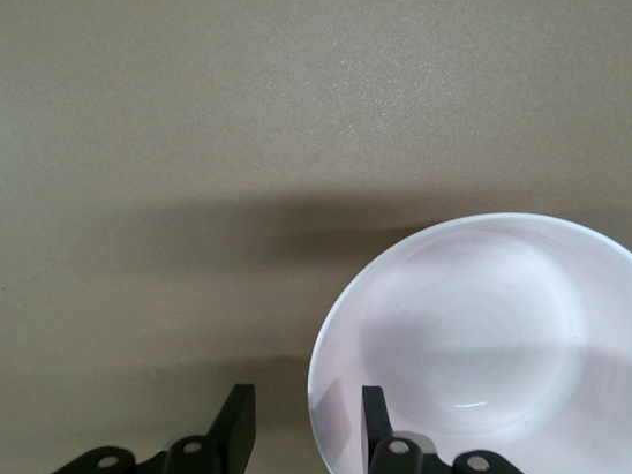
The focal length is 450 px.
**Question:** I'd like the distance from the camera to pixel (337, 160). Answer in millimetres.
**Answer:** About 173 mm.

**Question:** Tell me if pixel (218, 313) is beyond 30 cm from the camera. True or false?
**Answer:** False.

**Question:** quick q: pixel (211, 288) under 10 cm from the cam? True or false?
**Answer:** False.

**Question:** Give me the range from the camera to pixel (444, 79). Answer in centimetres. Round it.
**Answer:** About 16 cm.

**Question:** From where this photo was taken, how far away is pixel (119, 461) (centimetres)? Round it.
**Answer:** About 11 cm.

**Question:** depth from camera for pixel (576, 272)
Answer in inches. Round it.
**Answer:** About 6 in.

